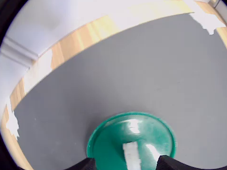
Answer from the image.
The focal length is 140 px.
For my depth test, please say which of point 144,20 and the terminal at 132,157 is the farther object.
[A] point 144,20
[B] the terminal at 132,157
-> [A] point 144,20
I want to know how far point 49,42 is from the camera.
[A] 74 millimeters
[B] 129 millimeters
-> [B] 129 millimeters
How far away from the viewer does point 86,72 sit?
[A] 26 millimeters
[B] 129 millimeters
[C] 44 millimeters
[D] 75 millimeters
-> [B] 129 millimeters
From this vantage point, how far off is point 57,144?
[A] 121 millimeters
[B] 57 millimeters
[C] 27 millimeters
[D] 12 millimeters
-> [A] 121 millimeters
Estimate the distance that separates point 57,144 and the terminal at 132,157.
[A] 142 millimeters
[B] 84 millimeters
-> [B] 84 millimeters
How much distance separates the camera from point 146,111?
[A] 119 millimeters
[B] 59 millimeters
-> [A] 119 millimeters
